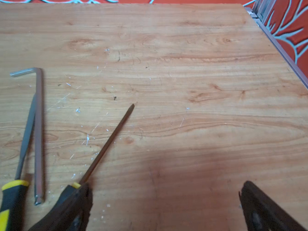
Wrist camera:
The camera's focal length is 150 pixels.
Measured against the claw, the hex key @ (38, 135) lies left.
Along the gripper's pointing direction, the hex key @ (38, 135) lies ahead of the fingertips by 7.7 cm.
